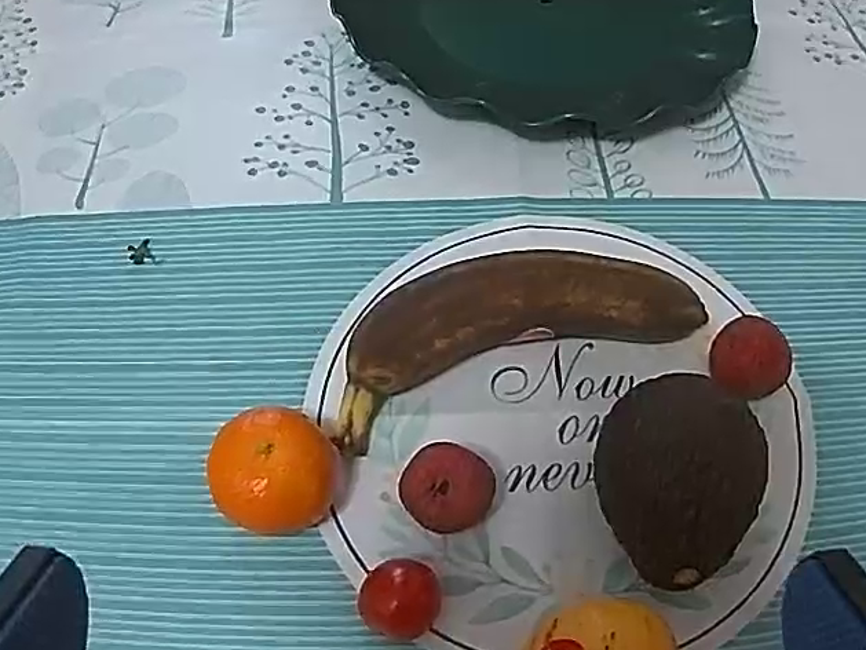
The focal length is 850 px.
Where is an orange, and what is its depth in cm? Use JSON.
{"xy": [273, 471], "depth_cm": 27.7}
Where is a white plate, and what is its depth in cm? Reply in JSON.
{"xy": [792, 434], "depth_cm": 31.9}
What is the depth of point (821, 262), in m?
0.37
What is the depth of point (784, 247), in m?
0.37
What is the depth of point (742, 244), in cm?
37.3
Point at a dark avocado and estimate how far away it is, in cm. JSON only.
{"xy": [682, 482], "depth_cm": 25.7}
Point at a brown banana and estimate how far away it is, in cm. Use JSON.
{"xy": [514, 313], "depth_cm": 32.0}
